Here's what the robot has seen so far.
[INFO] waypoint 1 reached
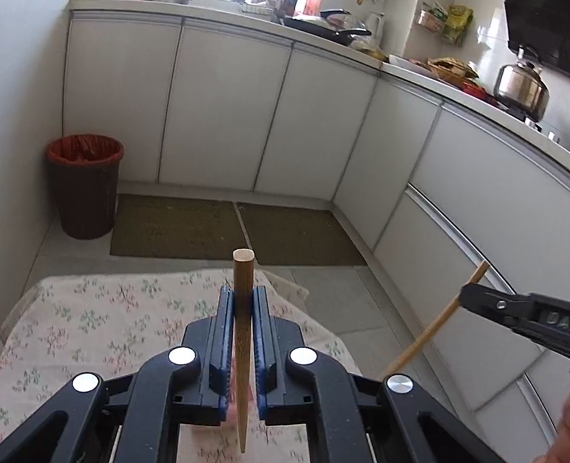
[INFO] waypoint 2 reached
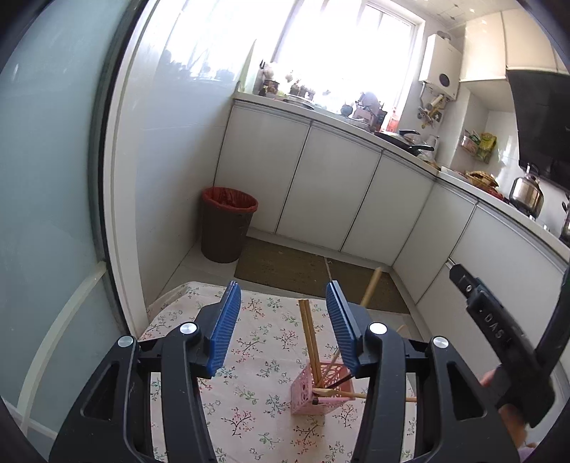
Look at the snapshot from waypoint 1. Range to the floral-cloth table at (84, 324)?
about 41.1 centimetres
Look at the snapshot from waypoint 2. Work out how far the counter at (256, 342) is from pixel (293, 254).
about 86.8 centimetres
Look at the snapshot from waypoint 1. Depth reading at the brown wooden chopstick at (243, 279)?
about 11.5 centimetres
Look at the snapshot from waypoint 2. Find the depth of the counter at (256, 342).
about 41.5 centimetres
